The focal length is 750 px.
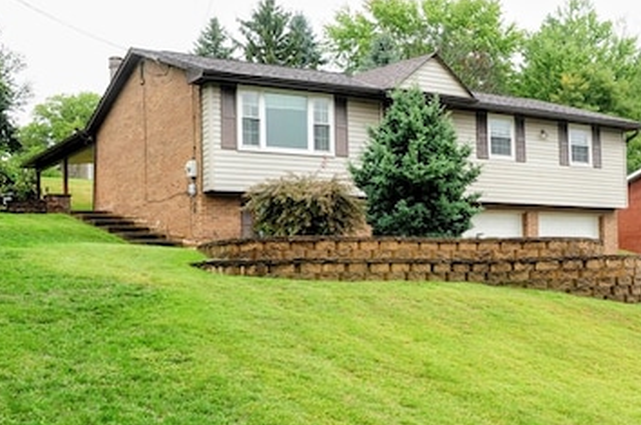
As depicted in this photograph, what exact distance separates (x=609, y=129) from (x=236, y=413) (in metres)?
20.6

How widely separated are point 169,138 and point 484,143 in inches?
330

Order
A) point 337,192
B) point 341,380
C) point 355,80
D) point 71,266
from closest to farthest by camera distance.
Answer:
point 341,380, point 71,266, point 337,192, point 355,80

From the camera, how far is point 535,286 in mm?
13346

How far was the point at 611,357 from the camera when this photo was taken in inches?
354

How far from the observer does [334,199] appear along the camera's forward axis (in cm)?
1324

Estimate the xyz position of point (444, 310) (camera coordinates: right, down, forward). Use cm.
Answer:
(167, 132, 996)

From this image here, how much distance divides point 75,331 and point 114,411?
1976mm

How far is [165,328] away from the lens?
7219 mm

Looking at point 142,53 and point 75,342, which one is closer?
point 75,342

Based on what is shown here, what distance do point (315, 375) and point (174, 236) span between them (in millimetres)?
12389

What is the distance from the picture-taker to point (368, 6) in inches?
1909

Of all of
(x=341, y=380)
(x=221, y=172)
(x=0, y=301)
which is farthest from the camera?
(x=221, y=172)

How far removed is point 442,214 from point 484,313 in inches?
185

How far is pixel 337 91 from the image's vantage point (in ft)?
60.1

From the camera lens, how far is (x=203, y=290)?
9214mm

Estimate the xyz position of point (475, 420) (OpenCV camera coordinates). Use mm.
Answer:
(1249, 1682, 5873)

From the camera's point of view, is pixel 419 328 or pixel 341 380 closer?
pixel 341 380

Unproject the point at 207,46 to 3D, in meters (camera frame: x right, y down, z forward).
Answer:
(-6.64, -9.85, 46.86)

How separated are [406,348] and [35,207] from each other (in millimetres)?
17278

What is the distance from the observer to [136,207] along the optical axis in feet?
68.7

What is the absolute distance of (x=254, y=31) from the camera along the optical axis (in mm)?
45815

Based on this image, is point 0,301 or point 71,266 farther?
point 71,266
